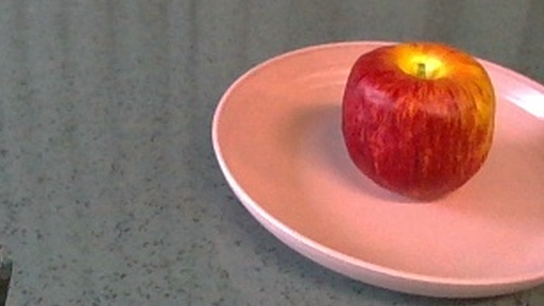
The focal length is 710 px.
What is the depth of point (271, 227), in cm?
29.3
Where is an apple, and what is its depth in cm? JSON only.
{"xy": [417, 103], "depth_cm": 30.2}
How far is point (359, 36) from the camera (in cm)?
50.5
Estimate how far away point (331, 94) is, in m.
0.411
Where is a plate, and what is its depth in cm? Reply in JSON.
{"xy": [507, 234], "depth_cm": 31.6}
